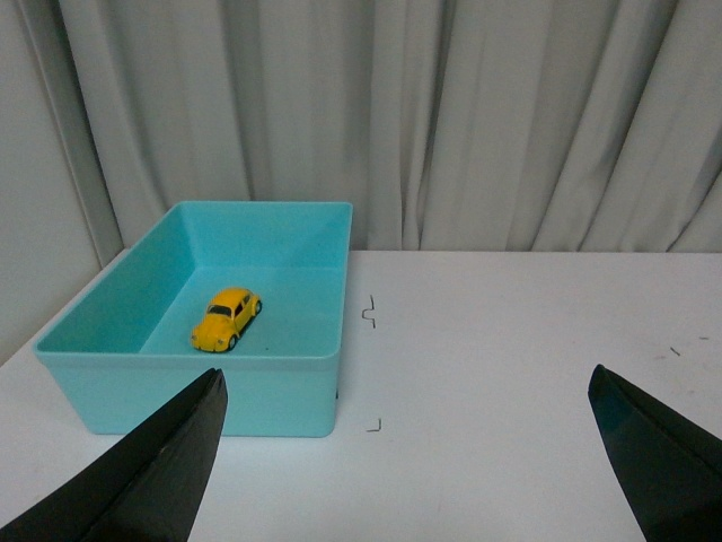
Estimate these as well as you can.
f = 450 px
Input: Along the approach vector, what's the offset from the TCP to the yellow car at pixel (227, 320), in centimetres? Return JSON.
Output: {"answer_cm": 30.8}
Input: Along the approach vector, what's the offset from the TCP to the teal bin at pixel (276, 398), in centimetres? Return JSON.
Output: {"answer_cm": 18.5}
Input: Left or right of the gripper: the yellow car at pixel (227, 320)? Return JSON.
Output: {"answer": "left"}
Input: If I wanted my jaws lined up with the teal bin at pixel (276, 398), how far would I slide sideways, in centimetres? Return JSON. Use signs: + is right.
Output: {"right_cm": -7.5}
